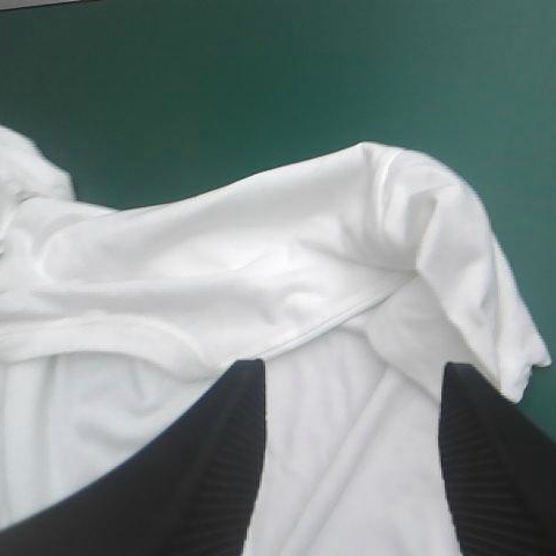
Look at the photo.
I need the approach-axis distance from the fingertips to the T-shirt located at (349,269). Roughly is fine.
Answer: The forward offset of the T-shirt from the gripper's fingertips along the gripper's axis is 226 mm.
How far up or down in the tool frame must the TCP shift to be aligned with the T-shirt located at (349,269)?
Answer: The gripper's vertical error to the T-shirt located at (349,269), expressed in its own frame, is 63 mm down.
